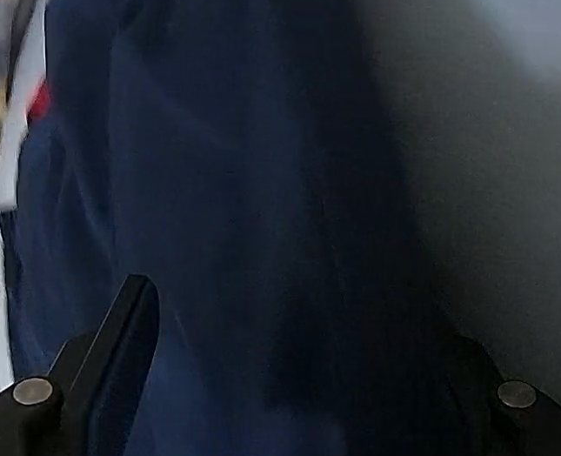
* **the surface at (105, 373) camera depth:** 8.5 cm.
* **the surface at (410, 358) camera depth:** 9.0 cm.
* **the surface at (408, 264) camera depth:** 9.8 cm.
